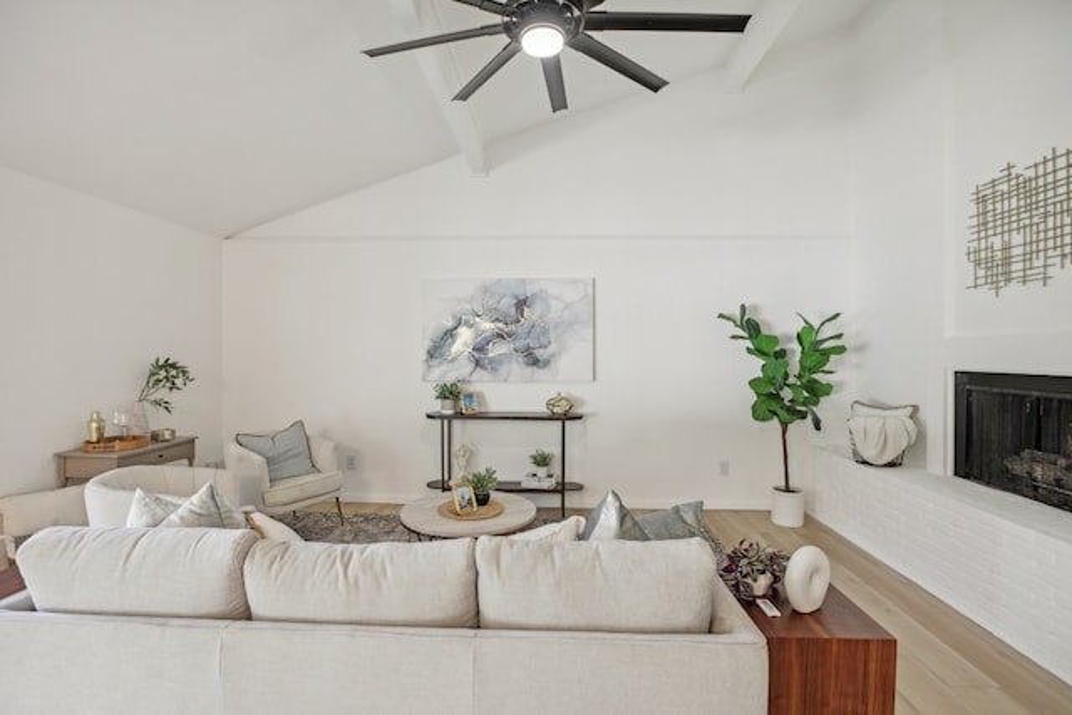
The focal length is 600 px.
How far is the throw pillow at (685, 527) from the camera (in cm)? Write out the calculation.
Endpoints: (635, 517), (725, 556)
Physical size ≈ 33.5 cm
Apparent size = √((725 - 635)² + (556 - 517)²) = 98 px
Depth = focal length × physical size / apparent size = 600 × 33.5 / 98 = 205.1 cm
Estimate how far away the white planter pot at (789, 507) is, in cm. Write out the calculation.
Endpoints: (787, 488), (787, 527)
Physical size ≈ 30.4 cm
Apparent size = 527 - 488 = 39 px
Depth = focal length × physical size / apparent size = 600 × 30.4 / 39 = 467.7 cm
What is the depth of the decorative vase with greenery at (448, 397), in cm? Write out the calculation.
Endpoints: (448, 381), (448, 412)
Physical size ≈ 26.7 cm
Apparent size = 412 - 381 = 31 px
Depth = focal length × physical size / apparent size = 600 × 26.7 / 31 = 516.8 cm
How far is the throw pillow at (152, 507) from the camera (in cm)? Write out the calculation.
Endpoints: (131, 499), (186, 499)
Physical size ≈ 18.8 cm
Apparent size = 186 - 131 = 55 px
Depth = focal length × physical size / apparent size = 600 × 18.8 / 55 = 205.1 cm
